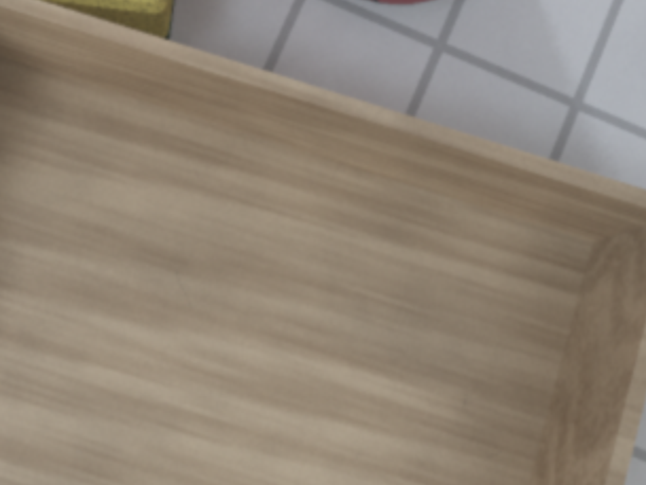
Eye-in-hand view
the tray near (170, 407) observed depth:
23.0 centimeters
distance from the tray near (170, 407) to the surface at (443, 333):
8.1 centimeters
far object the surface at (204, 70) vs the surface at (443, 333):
The surface at (443, 333)
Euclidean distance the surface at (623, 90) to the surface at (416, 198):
7.3 centimeters
